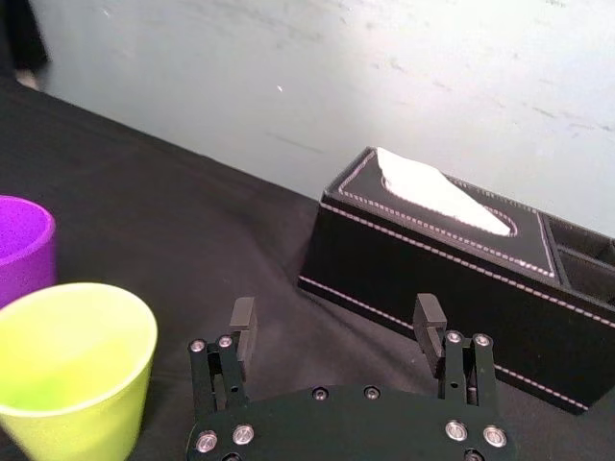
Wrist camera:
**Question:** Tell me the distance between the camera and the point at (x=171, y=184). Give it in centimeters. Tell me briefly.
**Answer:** About 41.7 cm from the camera.

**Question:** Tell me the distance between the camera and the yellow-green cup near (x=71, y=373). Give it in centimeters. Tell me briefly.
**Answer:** About 18.9 cm from the camera.

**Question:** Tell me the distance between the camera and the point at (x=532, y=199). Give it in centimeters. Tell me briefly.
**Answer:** About 62.4 cm from the camera.

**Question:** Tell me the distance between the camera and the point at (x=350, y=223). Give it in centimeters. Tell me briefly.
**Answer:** About 28.1 cm from the camera.

